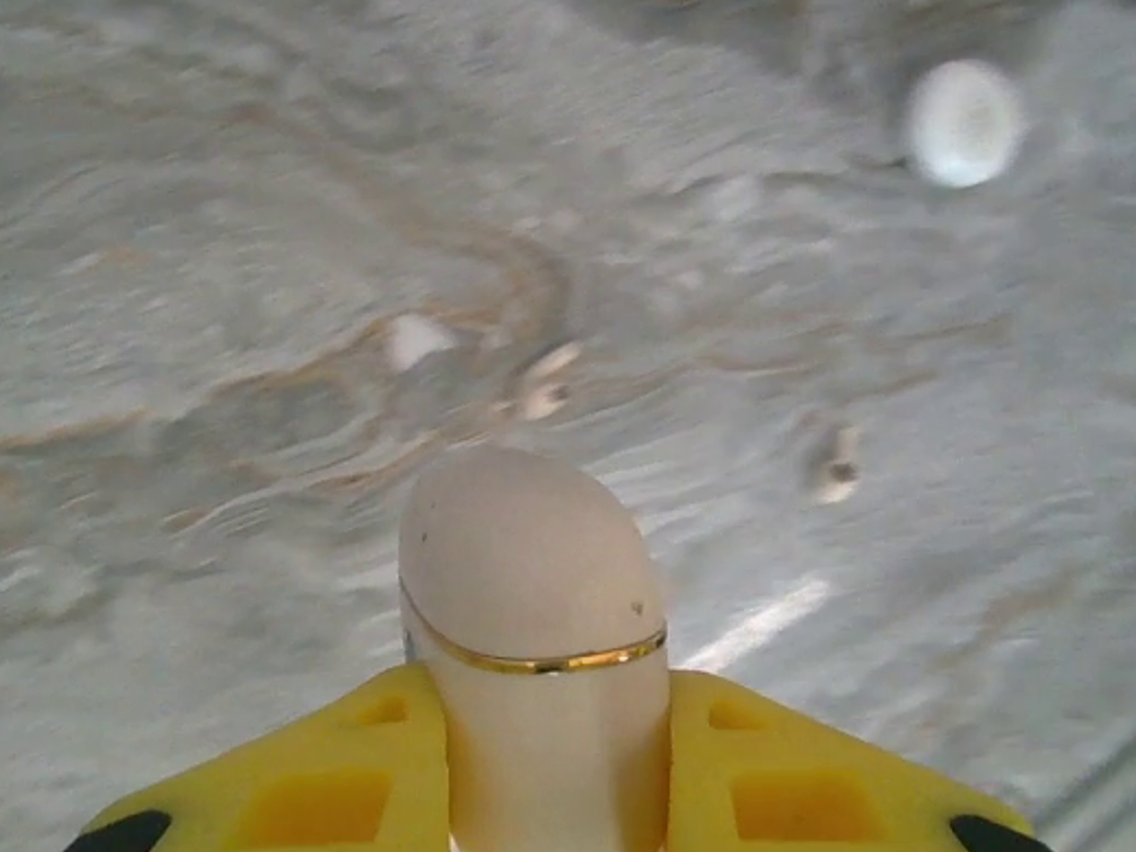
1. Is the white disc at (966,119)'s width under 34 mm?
No.
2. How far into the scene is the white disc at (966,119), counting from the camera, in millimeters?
333 mm.
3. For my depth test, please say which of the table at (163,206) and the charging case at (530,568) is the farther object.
The table.
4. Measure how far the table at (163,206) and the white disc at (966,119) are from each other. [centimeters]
29.6 cm.
